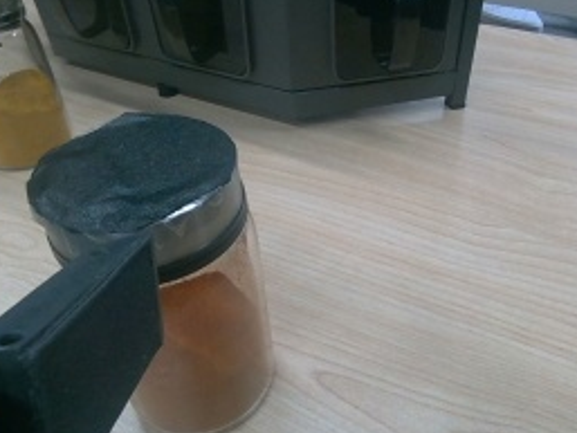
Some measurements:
Q: Who is nearer to the camera, the black-lidded jar near (185,288) or the point at (495,99)?
A: the black-lidded jar near (185,288)
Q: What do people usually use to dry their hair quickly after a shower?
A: A hair dryer
Q: Find the distance between the point at (331,205) and the camera. Report lengths in cm.
A: 26.7 cm
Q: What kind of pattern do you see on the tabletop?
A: Light wood grain
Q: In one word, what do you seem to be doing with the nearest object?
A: Grasping
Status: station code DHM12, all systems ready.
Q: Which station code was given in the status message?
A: DHM12
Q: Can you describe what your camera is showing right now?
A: A glass jar of orange-brown powder with a dark-topped lid stands on a table near my gripper, with a jar of yellow powder to the left and a black rack behind.
